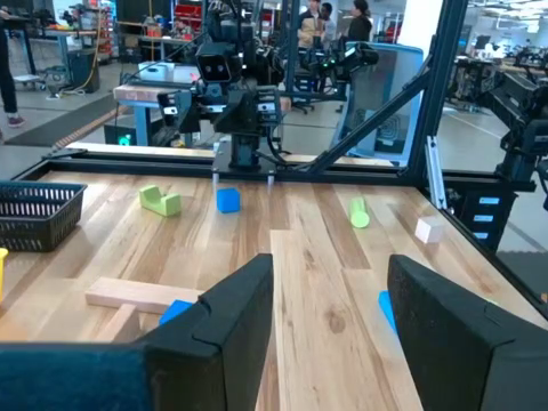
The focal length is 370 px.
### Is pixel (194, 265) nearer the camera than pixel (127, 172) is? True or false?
true

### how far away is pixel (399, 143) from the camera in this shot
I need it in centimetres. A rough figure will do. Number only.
211

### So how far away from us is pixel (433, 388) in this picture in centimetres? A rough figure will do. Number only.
8

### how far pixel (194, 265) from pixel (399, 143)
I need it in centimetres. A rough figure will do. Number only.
189

